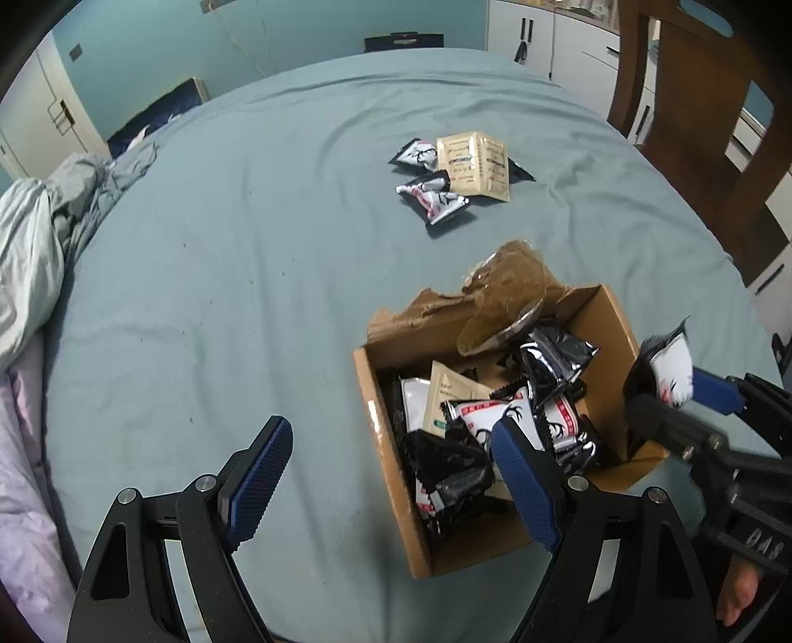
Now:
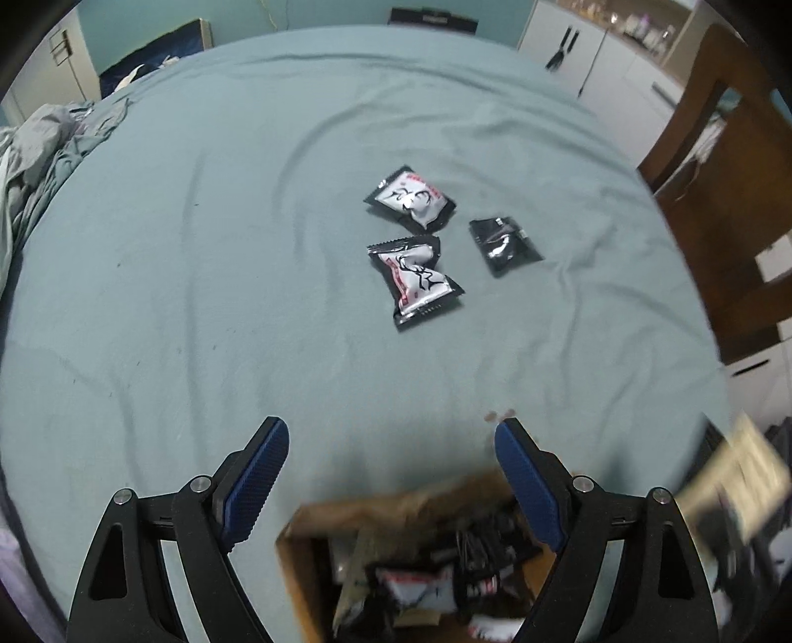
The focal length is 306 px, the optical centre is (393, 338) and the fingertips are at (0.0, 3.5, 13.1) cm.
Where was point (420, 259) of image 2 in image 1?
[436, 186]
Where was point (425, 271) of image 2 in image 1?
[442, 192]
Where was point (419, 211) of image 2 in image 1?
[430, 162]
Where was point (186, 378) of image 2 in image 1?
[258, 300]
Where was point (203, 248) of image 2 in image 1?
[263, 215]
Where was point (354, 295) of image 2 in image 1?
[393, 221]
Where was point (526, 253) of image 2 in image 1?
[519, 180]
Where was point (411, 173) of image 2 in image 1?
[420, 141]
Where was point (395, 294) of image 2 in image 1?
[423, 213]
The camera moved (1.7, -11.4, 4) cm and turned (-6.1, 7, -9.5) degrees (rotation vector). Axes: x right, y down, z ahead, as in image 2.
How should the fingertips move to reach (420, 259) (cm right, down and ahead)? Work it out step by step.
In image 1: (436, 186)
Lens distortion: too large to triangulate
Depth by eye ≈ 22.0 cm
Right of the camera = (x − centre x) × depth ÷ focal length = (420 − 393) × 22.0 ÷ 306 = 1.9 cm
Down from the camera = (y − centre y) × depth ÷ focal length = (259 − 338) × 22.0 ÷ 306 = -5.7 cm
From the fingertips = (right, down, depth) − fingertips = (1.9, -5.7, 22.0) − (0.0, 3.5, 13.1) = (1.9, -9.2, 8.9) cm
Between the fingers? no
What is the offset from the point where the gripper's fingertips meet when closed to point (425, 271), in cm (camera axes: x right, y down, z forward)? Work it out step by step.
In image 1: (442, 192)
Lens distortion: too large to triangulate
Depth by eye ≈ 21.9 cm
Right of the camera = (x − centre x) × depth ÷ focal length = (425 − 393) × 21.9 ÷ 306 = 2.3 cm
Down from the camera = (y − centre y) × depth ÷ focal length = (271 − 338) × 21.9 ÷ 306 = -4.8 cm
From the fingertips = (right, down, depth) − fingertips = (2.3, -4.8, 21.9) − (0.0, 3.5, 13.1) = (2.3, -8.3, 8.8) cm
Between the fingers? no
